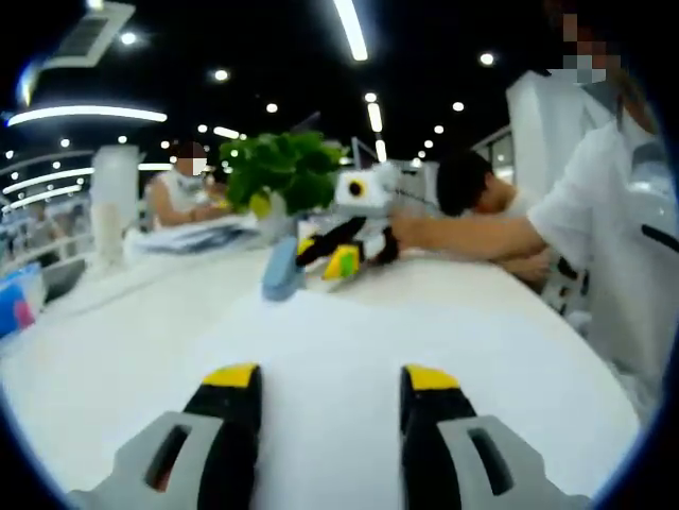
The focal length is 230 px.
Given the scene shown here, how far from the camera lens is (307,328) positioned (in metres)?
0.171

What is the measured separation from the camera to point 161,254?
38.7 centimetres

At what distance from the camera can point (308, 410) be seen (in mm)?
95

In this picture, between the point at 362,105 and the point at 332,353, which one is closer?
the point at 332,353

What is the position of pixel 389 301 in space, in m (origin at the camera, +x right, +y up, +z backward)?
(0.052, -0.037, -0.219)

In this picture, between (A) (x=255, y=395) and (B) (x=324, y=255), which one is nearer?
(A) (x=255, y=395)

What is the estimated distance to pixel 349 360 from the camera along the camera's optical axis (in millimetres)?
135

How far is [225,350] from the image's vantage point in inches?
5.33

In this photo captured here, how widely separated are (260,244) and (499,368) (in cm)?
45.2

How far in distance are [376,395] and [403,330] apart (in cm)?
7.1

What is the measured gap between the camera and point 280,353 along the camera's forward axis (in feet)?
0.457

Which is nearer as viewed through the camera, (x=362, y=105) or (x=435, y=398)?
(x=435, y=398)

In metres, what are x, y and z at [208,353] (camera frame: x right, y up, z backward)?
(-0.089, -0.062, -0.129)

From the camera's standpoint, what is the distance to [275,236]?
0.515 metres

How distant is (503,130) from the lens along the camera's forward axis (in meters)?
3.086

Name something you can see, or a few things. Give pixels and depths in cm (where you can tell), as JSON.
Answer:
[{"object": "blue punch", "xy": [281, 269], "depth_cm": 19.6}, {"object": "white sleeve", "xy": [594, 202]}, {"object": "white tower", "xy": [114, 202]}, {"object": "blue box", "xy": [15, 308]}, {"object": "plant", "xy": [281, 170], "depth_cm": 38.2}, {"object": "paper", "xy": [350, 351], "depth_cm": 14.5}]

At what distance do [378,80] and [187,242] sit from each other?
3851 mm

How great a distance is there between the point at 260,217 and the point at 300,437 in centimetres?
48.0
